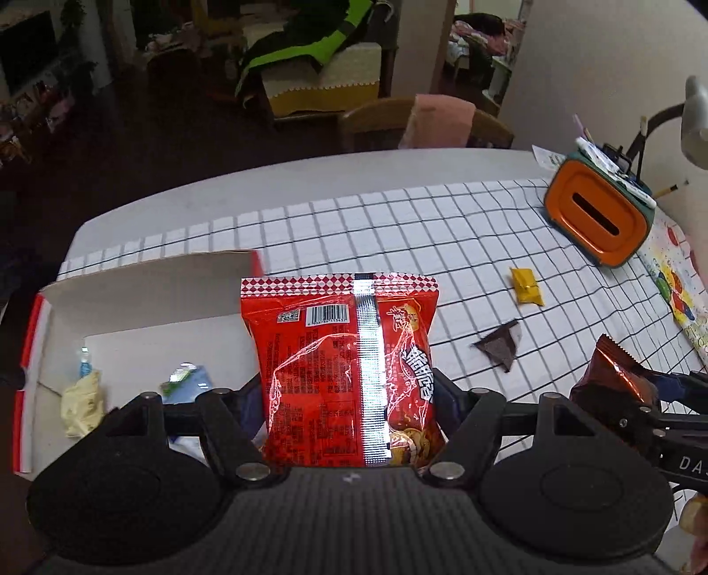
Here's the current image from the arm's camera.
Work out how far the spot at column 165, row 78 is from the camera's viewpoint. -> ~2447 millimetres.
Report the depth value at the spot at column 400, row 74. -> ~1741 millimetres.
How far into the scene is the spot at column 533, row 96, counting from the camera? -> ~857 millimetres.
Would you say the spot at column 219, row 324 lies more than 200 millimetres from where the camera is? -> Yes.
Check if the spot at column 482, row 38 is closer to camera than the spot at column 478, row 457. -> No.
Depth to the spot at column 438, row 202, please. -> ~498 millimetres.
What's the as-the-crow-flies distance from the spot at column 478, row 457 to the spot at column 482, row 38? -> ~3661 millimetres.
